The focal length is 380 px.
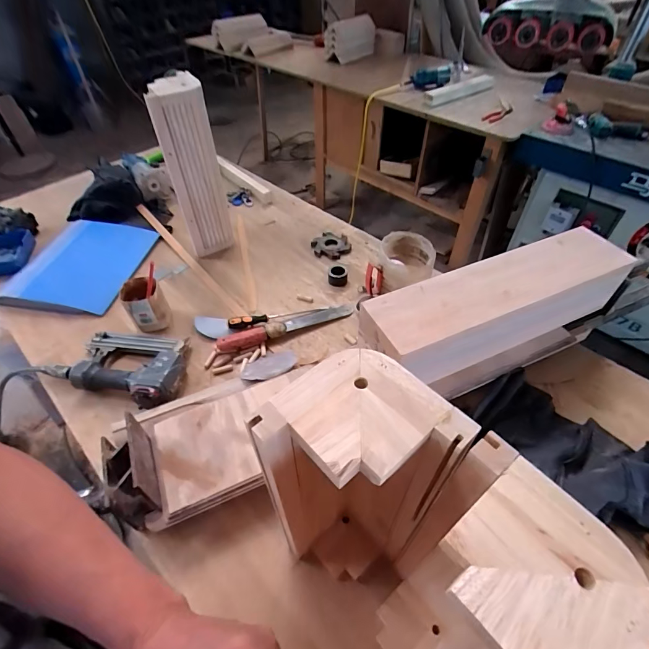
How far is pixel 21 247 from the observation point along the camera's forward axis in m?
0.964

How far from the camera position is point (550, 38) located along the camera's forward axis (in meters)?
2.044

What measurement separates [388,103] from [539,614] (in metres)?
1.997

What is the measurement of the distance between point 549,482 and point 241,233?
0.972 metres

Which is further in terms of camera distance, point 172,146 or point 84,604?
point 172,146

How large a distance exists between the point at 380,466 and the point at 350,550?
345 mm

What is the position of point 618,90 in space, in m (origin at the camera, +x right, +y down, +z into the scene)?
(1.133, -0.898, 1.480)

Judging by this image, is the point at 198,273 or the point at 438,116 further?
the point at 438,116

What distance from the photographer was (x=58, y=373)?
0.709 meters

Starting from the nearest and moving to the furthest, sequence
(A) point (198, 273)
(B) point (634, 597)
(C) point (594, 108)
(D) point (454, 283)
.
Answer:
(B) point (634, 597), (D) point (454, 283), (A) point (198, 273), (C) point (594, 108)

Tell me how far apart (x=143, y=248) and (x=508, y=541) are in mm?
1034

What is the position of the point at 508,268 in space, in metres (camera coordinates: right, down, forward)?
(0.320, -0.096, 0.662)

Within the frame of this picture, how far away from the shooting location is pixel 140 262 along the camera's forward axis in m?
0.984

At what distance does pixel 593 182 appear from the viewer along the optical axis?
1.450 meters

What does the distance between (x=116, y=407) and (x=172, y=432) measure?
17.5 cm

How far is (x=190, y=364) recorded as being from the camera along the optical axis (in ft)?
2.500

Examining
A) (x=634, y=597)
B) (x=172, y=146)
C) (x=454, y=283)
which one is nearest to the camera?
(x=634, y=597)

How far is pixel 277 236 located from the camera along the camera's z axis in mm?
1050

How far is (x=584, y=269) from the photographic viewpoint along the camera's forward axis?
646 millimetres

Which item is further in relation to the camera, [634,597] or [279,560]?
[279,560]

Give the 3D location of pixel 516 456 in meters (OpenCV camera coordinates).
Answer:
(0.126, 0.087, 0.246)

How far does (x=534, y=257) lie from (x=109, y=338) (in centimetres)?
83.1

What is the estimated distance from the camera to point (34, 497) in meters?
0.298
